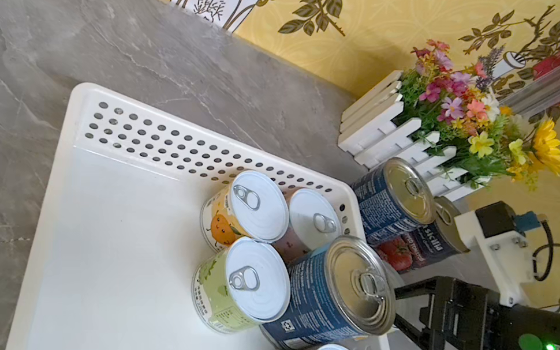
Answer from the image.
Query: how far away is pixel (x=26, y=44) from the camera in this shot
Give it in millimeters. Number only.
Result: 376
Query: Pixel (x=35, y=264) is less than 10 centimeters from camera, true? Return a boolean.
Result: false
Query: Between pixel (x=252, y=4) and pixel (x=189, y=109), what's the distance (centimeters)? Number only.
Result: 23.8
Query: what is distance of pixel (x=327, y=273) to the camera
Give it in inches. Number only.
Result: 14.3
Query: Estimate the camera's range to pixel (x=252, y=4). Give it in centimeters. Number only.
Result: 63.6
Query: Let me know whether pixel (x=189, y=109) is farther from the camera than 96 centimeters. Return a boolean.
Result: false
